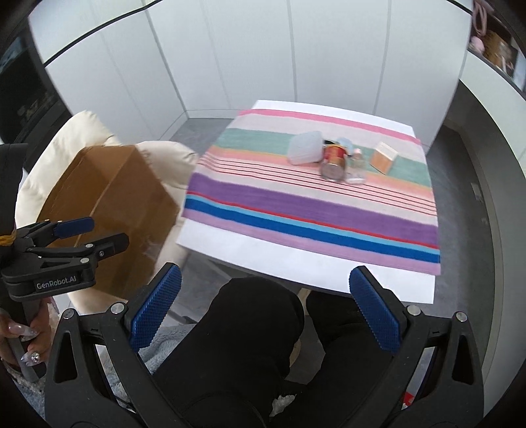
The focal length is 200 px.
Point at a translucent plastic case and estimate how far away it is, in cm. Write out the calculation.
Pixel: (304, 150)
Edge pixels: (286, 151), (323, 145)
Apparent size = √((323 − 286)² + (151 − 145)²) = 37 px
Actual size ≈ 8.4 cm
Depth = focal length × actual size / apparent size = 200 × 8.4 / 37 = 45.4 cm
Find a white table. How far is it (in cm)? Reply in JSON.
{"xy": [296, 264], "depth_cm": 34.1}
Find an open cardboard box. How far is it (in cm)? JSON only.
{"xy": [107, 204], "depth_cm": 26.8}
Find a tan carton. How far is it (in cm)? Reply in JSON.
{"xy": [382, 158], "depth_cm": 38.8}
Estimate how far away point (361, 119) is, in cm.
52.3
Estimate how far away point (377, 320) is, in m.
0.07
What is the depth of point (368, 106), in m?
0.91
